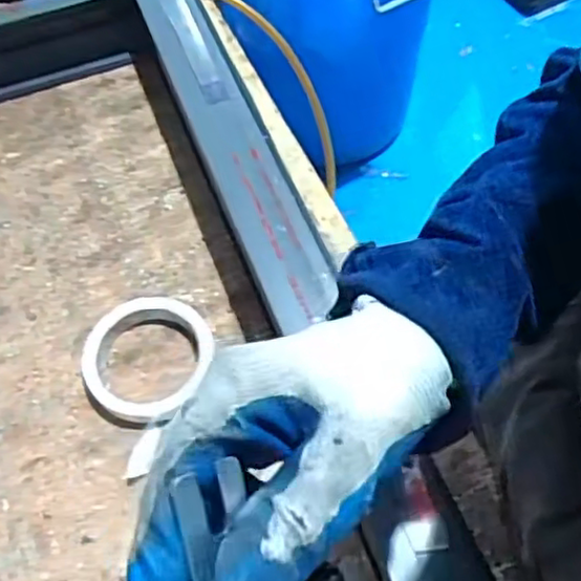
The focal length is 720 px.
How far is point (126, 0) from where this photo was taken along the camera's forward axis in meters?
0.648

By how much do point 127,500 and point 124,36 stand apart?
0.419 m

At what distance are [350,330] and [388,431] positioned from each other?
43mm

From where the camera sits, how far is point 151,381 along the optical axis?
54.7 cm

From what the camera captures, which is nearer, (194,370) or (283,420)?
(283,420)

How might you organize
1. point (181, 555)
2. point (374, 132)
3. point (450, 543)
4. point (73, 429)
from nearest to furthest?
point (181, 555)
point (450, 543)
point (73, 429)
point (374, 132)

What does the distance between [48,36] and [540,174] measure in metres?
0.505

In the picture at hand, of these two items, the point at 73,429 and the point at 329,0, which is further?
the point at 329,0

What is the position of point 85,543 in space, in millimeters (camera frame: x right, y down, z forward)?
(-139, 172, 491)

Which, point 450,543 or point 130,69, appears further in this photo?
point 130,69

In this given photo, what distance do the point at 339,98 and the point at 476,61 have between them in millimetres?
545

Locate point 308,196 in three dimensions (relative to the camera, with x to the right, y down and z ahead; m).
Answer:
(0.016, -0.082, 0.626)

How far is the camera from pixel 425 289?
269mm

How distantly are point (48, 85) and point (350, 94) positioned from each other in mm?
822

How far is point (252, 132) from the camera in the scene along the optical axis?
0.585 m

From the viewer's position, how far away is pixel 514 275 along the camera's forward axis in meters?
0.281

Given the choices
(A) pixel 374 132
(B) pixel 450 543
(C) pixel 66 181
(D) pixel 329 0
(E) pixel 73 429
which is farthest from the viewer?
(A) pixel 374 132

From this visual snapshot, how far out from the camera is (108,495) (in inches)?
19.91

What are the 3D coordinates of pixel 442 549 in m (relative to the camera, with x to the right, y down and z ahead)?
(0.088, 0.151, 0.418)

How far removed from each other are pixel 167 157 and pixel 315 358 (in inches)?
17.19

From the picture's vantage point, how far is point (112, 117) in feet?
2.183

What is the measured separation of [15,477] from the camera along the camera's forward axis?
51.2 cm

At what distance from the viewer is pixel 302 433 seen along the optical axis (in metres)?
0.242
